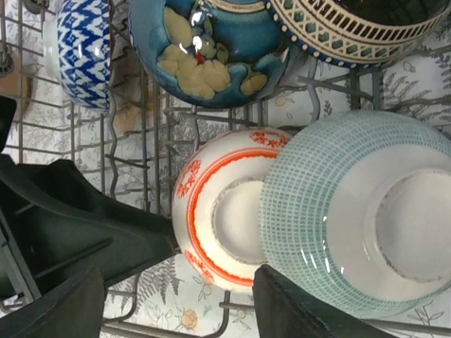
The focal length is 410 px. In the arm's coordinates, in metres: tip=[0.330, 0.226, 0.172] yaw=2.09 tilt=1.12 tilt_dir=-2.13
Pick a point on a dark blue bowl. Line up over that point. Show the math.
Dark blue bowl: at (216, 53)
Going straight down, the gripper lands at: (356, 258)
Error right in the picture: about -0.043 m
Error up in the picture: about 0.121 m
Picture right, in the arm's axes = (cos(yaw), sin(yaw)) = (cos(2.09), sin(2.09)) = (-0.496, 0.868)
Picture up, in the arm's axes = (-sin(yaw), cos(yaw)) = (-0.868, -0.496)
Move = error right * picture right + error up * picture up = -0.043 * (-0.496, 0.868) + 0.121 * (-0.868, -0.496) = (-0.084, -0.097) m
New position = tip + move = (0.330, 0.226) + (-0.084, -0.097) = (0.246, 0.129) m
Length of the move = sqrt((-0.084)^2 + (-0.097)^2) = 0.128 m
Lined up before the move (within 0.02 m)? 0.128 >= 0.02, so no
